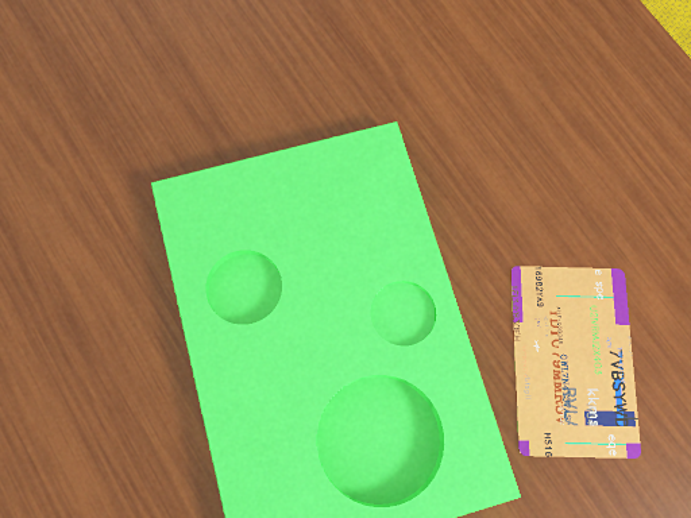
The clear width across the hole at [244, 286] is 0.03 m.
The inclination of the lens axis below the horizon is 75°.
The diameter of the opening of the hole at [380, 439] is 0.05 m.
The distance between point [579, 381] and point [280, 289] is 0.14 m.
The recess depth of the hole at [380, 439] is 0.01 m.
